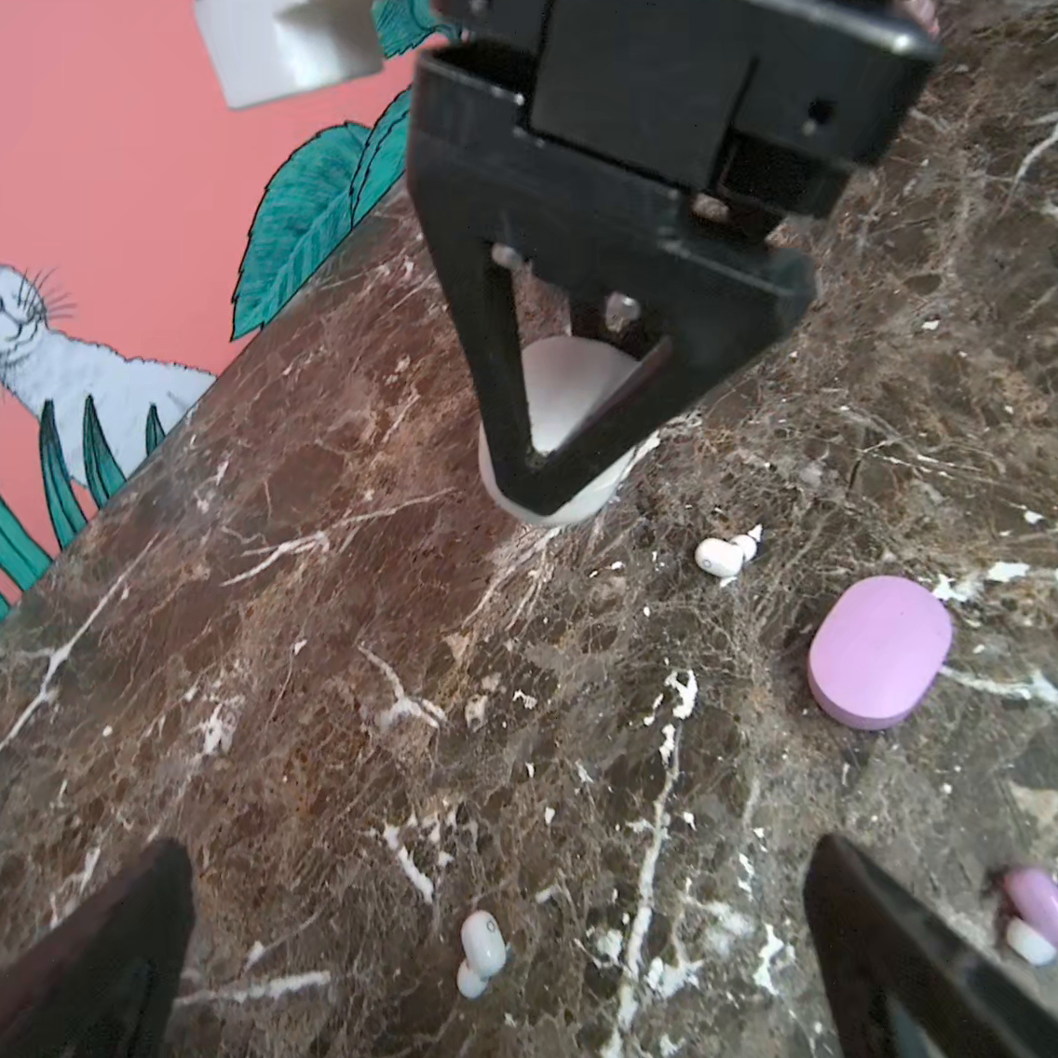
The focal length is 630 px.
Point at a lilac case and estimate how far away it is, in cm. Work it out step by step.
Location: (879, 644)
Opposite edges: (833, 718), (921, 587)
Span in pixels = √((921 - 833)² + (718 - 587)²) = 158 px
Actual span ≈ 6.1 cm
Distance = focal length × actual span / span in pixels = 630 × 6.1 / 158 = 24.3 cm
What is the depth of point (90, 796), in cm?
37.1
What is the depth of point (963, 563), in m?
0.27
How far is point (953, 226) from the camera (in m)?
0.36
